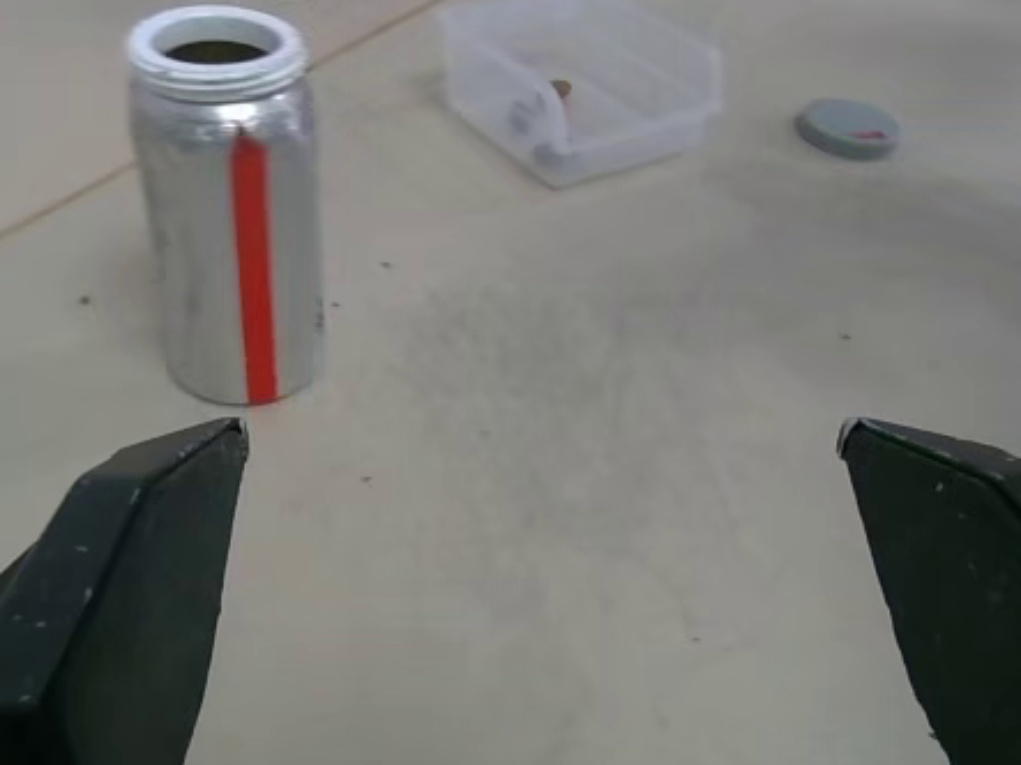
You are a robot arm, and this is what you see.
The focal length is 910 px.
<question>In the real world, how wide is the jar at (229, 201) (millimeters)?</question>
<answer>47 millimeters</answer>
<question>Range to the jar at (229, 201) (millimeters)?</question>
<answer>243 millimeters</answer>
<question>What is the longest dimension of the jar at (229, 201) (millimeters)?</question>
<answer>116 millimeters</answer>
